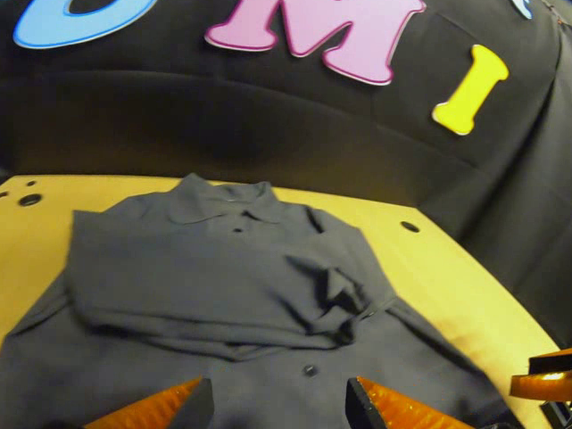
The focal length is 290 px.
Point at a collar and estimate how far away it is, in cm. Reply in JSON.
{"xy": [199, 200], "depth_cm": 48.5}
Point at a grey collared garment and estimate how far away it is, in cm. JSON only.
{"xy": [223, 284], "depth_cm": 26.6}
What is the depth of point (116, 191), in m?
0.468
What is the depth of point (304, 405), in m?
0.216
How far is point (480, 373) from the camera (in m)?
0.265
